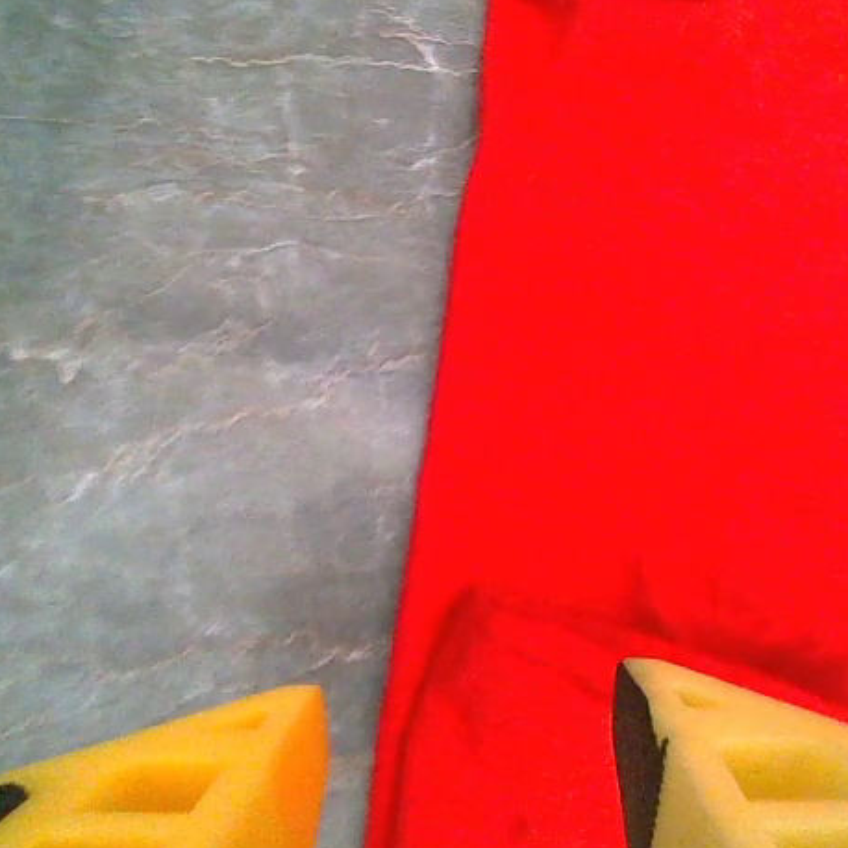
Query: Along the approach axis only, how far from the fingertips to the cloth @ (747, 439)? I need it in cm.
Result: Approx. 12.4 centimetres.
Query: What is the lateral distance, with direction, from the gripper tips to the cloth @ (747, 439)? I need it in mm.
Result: Maybe 82 millimetres to the right.
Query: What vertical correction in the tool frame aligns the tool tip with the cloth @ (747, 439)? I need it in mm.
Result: The gripper should go 24 millimetres down.
